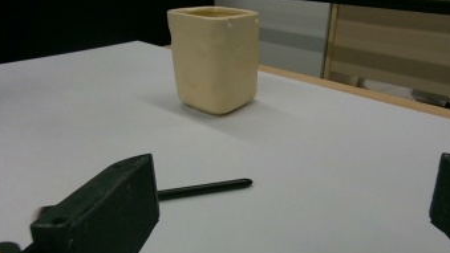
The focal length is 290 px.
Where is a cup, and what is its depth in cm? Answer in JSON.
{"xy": [214, 31], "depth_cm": 28.4}
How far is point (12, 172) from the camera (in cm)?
23.6
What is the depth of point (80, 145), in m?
0.276
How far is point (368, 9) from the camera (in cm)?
129.7
